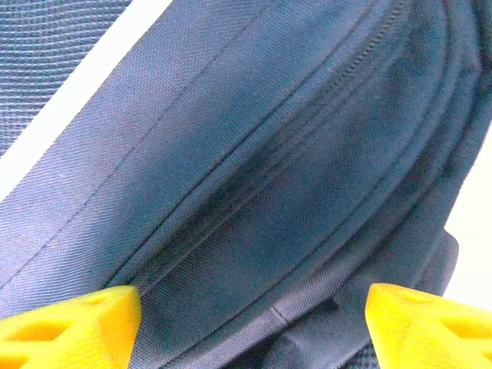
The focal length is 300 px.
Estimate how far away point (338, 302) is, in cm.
11.4
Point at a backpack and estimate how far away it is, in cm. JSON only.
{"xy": [254, 177], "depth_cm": 10.0}
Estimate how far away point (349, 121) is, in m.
0.10
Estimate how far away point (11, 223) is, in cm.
9.7
